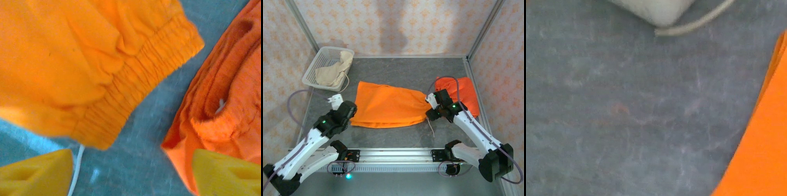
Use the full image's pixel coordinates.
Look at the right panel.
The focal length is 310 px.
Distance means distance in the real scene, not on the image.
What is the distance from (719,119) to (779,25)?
14.4 cm

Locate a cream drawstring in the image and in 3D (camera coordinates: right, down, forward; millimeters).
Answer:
(723, 4), at (78, -107, 352)

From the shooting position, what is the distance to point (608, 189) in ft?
0.91

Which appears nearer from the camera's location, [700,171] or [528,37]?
[700,171]

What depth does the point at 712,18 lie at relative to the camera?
1.195 ft

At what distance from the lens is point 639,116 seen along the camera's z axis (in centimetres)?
31.0

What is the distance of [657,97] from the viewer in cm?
31.9

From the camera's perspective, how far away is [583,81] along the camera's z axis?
0.34 metres

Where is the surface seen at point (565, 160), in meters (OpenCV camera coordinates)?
(-0.084, 0.059, 0.295)

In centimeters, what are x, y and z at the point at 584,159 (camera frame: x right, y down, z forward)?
(-6.7, 5.8, 29.4)

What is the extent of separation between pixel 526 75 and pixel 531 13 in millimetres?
89

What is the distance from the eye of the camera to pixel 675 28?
35.9 centimetres

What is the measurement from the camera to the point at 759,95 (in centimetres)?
30.6

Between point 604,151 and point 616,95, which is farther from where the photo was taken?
point 616,95

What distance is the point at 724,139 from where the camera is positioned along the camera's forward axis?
0.950 ft

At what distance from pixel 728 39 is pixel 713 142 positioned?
128 mm

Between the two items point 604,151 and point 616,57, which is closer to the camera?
point 604,151
